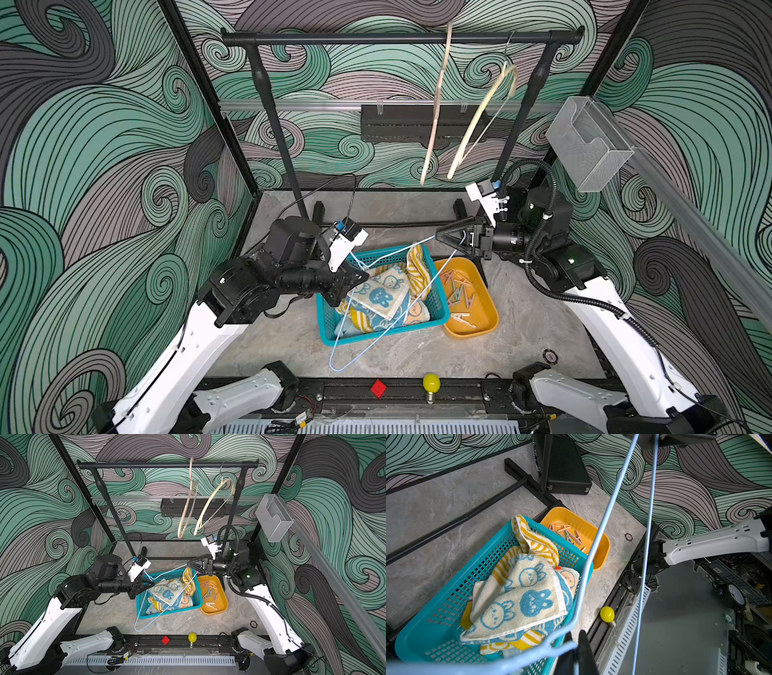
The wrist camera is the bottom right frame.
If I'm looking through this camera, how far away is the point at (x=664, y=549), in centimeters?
Roughly 45.1 cm.
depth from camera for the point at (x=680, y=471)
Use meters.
Roughly 0.574 m.
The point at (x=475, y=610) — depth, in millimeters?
Roughly 298 mm.
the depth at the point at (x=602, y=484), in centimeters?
Roughly 79.1 cm.
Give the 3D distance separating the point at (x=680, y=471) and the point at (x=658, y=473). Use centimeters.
Roughly 7.7 cm.
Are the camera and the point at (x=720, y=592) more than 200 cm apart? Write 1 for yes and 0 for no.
0
